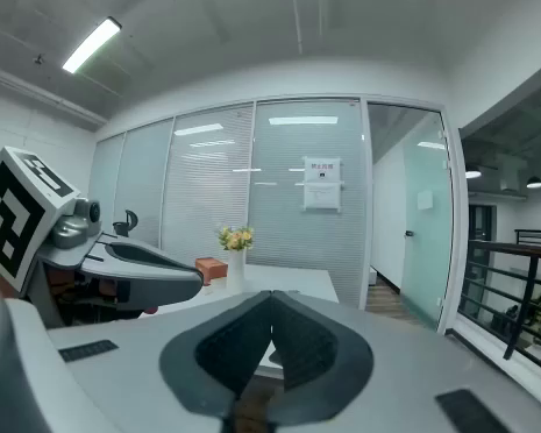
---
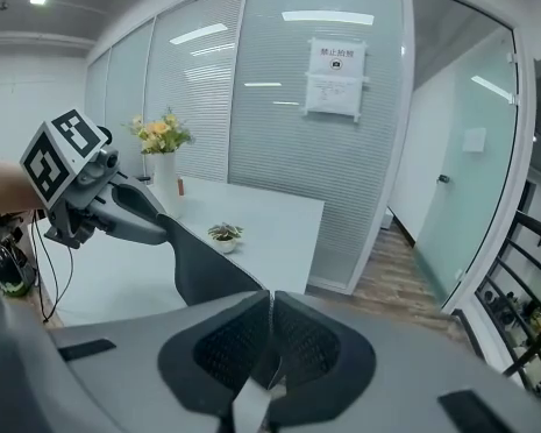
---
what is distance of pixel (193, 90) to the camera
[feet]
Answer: About 3.7 ft
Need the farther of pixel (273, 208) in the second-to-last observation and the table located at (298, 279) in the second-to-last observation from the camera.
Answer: Pixel (273, 208) in the second-to-last observation
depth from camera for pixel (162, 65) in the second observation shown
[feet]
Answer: About 3.7 ft
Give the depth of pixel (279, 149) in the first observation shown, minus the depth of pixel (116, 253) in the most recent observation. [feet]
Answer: 3.9 ft
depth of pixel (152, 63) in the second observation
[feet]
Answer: About 3.7 ft
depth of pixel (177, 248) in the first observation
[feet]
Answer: About 5.9 ft
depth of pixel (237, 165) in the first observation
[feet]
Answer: About 5.4 ft
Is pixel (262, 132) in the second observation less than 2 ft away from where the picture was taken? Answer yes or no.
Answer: No
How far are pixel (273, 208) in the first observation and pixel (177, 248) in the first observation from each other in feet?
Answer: About 3.8 ft
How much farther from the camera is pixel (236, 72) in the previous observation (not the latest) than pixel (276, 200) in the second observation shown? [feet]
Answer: 2.8 ft
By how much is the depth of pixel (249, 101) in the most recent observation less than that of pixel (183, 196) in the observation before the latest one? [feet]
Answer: 2.5 ft
